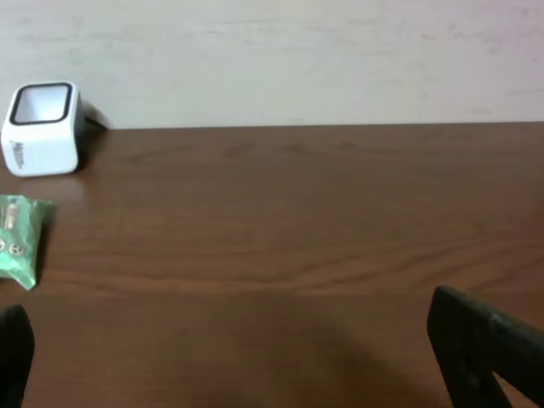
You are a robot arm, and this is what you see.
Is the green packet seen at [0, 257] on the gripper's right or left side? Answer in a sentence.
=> The green packet seen at [0, 257] lies to the gripper's left.
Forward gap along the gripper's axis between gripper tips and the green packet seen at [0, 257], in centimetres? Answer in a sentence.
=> Along where the gripper points, the separation between its tips and the green packet seen at [0, 257] is 19.9 cm.
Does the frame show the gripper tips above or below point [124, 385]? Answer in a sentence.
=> The gripper tips appear above point [124, 385] in the frame.
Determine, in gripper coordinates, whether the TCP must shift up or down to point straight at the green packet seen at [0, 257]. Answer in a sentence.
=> In the tool frame, pointing straight at the green packet seen at [0, 257] requires the gripper to move down.
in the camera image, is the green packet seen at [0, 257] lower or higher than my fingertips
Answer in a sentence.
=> The green packet seen at [0, 257] is higher in the camera image.
